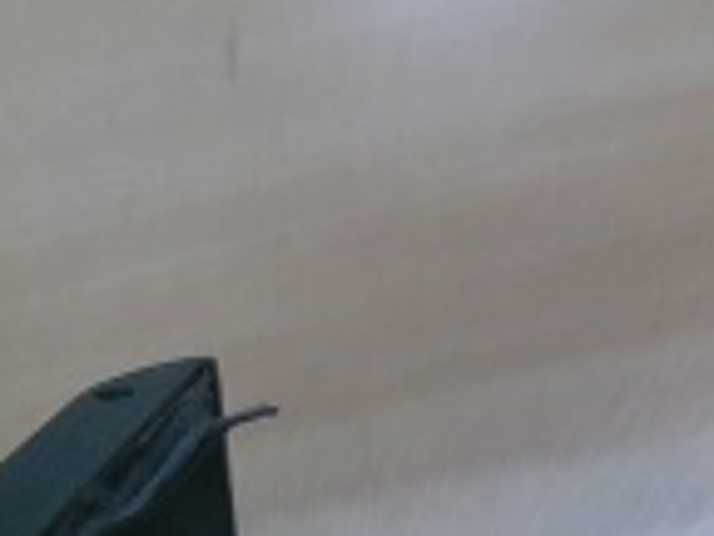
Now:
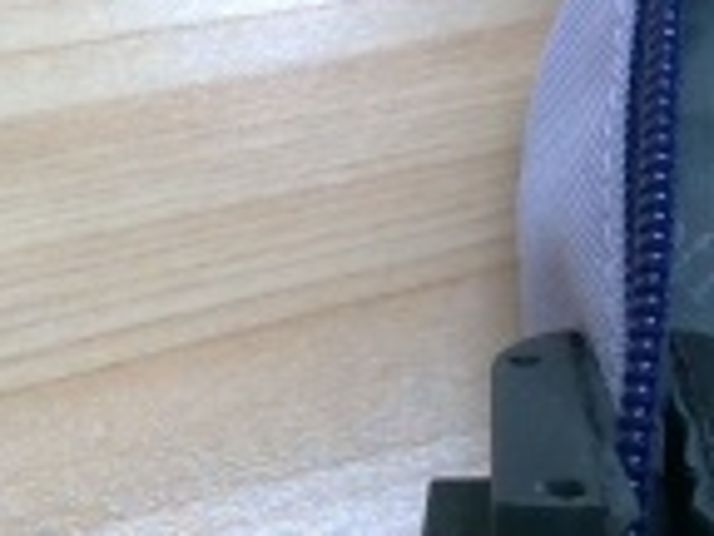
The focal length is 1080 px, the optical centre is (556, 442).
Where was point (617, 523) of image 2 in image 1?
on the gripper
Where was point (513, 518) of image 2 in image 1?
on the gripper
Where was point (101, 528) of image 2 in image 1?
out of view
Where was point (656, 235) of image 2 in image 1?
out of view
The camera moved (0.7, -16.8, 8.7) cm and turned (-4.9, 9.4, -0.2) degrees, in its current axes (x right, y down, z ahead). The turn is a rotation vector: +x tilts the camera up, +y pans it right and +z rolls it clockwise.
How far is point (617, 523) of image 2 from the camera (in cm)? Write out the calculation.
Match in image 1: it moves with the camera, so can't triangulate
Depth by eye ≈ 7.8 cm
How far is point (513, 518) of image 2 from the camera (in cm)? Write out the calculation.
Match in image 1: it moves with the camera, so can't triangulate
Depth by eye ≈ 7.5 cm
